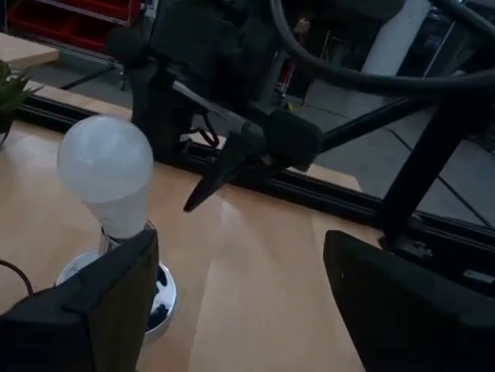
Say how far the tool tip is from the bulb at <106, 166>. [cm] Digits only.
11.8
